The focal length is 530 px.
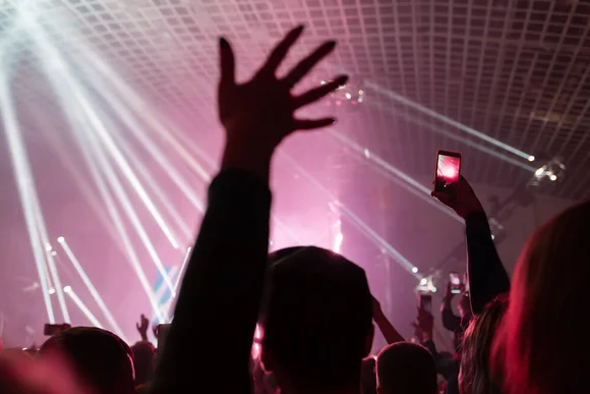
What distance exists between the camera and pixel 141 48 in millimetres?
8224

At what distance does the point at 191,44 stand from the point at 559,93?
570 cm

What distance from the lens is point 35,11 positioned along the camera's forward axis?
734 centimetres

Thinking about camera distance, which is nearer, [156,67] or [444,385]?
[444,385]

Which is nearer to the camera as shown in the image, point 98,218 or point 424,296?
point 424,296

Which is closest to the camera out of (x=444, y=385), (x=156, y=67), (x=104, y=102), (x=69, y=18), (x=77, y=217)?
(x=444, y=385)

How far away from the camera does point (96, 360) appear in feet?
5.52

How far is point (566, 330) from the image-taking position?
73 centimetres

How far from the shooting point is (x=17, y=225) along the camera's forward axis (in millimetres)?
11800

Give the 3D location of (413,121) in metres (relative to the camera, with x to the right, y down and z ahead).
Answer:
(2.29, -1.46, 10.19)

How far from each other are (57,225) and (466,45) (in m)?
10.2

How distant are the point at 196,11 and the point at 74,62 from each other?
303 cm

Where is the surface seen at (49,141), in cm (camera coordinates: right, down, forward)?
(-570, -130, 1220)

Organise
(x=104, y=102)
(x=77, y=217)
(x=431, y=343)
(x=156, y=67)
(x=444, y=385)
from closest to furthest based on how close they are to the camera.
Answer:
(x=431, y=343)
(x=444, y=385)
(x=156, y=67)
(x=104, y=102)
(x=77, y=217)

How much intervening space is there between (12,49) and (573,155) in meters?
10.3

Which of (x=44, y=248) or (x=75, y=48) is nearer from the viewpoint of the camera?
(x=75, y=48)

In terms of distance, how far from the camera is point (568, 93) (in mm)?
8095

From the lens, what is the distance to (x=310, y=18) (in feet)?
22.8

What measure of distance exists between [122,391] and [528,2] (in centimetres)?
628

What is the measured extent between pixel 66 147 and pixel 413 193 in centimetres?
905

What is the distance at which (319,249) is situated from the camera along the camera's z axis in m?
1.14

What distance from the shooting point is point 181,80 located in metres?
9.29

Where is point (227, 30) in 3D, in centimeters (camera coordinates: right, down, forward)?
(-96, -237, 747)
